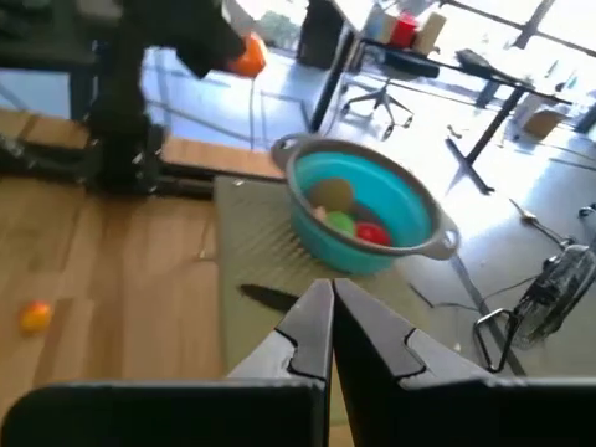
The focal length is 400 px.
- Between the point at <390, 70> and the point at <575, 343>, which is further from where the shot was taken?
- The point at <390, 70> is farther.
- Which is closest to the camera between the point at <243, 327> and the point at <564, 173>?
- The point at <243, 327>, I think.
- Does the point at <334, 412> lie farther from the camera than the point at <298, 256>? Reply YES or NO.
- NO
